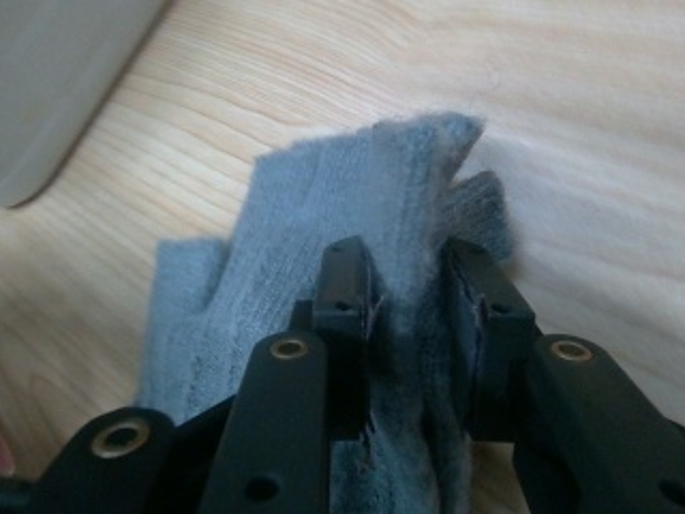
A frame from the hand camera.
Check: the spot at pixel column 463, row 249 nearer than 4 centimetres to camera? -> No
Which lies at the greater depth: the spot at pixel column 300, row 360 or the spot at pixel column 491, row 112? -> The spot at pixel column 491, row 112
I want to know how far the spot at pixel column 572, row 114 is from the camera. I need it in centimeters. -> 12.5 centimetres
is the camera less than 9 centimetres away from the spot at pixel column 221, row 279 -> No
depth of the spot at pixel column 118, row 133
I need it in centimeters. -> 20.3 centimetres
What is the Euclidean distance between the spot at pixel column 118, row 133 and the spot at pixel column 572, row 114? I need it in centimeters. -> 17.9 centimetres
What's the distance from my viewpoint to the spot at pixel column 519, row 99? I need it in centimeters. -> 13.3 centimetres
